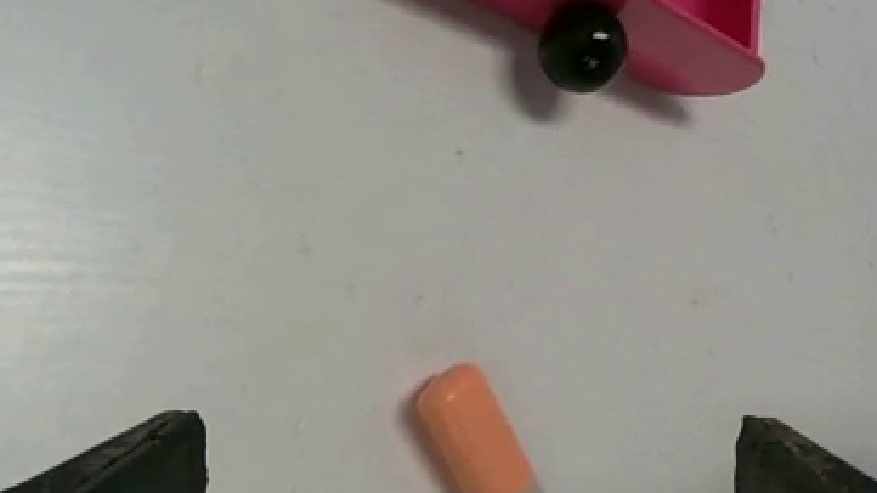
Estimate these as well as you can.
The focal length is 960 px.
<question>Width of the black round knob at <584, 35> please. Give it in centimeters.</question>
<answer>2.9 centimeters</answer>
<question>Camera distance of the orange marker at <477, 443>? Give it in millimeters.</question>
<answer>282 millimeters</answer>
